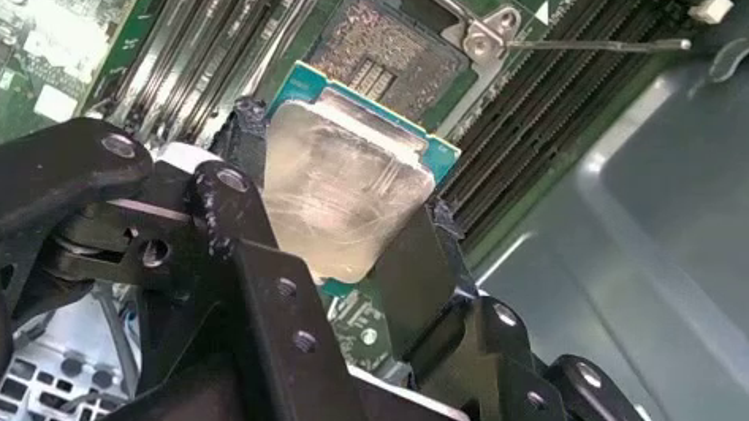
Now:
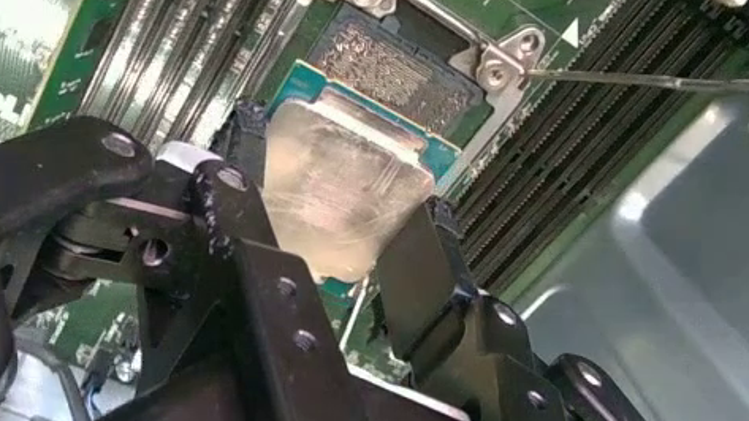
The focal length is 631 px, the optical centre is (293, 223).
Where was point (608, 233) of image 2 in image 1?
[574, 187]
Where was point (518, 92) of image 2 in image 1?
[498, 61]
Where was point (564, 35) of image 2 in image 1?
[537, 14]
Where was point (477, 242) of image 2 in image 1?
[462, 192]
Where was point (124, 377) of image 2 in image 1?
hidden
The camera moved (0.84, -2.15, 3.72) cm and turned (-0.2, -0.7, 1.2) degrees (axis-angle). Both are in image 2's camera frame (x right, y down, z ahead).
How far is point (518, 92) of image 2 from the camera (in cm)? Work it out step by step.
In image 1: (498, 61)
Lens distortion: small
With the camera's turn undone = (498, 61) rotated by (0.2, 0.7, -1.2) degrees = (503, 54)
Parallax in y = 54 - 92 = -38 px
Pixels from centre = 54 - 223 = -169 px
Depth = (focal length · move down - pixels from centre · move ahead) / parallax = (631 · (-2.15) - (-169) · 3.72) / (-38) = (-1356.65 - (-628.68)) / (-38) = -727.97 / (-38) = 19.2 cm
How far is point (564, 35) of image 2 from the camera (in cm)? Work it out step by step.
In image 1: (537, 14)
Lens distortion: small
With the camera's turn undone = (537, 14) rotated by (0.2, 0.7, -1.2) degrees = (542, 5)
Parallax in y = 5 - 35 = -30 px
Pixels from centre = 5 - 223 = -218 px
Depth = (focal length · move down - pixels from centre · move ahead) / parallax = (631 · (-2.15) - (-218) · 3.72) / (-30) = (-1356.65 - (-810.96)) / (-30) = -545.69 / (-30) = 18.2 cm
